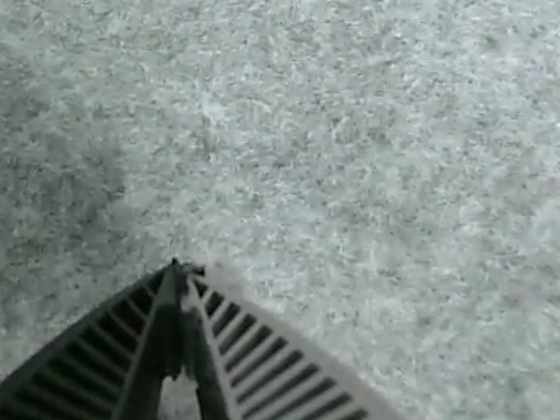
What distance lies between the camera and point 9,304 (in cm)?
16.1

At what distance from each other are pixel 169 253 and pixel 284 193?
3.4 centimetres

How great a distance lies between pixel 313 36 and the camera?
197mm

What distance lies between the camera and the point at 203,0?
0.194 metres

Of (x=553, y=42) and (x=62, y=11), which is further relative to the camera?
(x=553, y=42)

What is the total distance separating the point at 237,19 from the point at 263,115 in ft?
0.100

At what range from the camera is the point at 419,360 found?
176 mm

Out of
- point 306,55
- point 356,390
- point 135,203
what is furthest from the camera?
point 306,55

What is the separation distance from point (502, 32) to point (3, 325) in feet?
0.527

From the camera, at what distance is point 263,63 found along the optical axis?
0.627 ft

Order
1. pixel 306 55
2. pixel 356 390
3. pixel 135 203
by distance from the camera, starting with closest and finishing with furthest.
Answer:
1. pixel 356 390
2. pixel 135 203
3. pixel 306 55

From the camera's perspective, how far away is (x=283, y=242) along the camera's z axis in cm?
17.8

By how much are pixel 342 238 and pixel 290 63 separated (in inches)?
2.02

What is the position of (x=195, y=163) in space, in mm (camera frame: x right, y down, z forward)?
(-22, -12, 179)

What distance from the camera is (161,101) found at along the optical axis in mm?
182

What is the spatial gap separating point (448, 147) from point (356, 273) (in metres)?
0.045

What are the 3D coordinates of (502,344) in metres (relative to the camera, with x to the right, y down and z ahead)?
(0.056, 0.034, 0.182)

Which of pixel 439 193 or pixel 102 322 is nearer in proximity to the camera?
pixel 102 322

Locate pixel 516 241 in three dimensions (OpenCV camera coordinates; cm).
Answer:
(6.2, 0.8, 19.0)

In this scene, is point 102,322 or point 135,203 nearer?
point 102,322

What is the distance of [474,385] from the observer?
177 millimetres

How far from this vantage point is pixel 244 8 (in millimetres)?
195
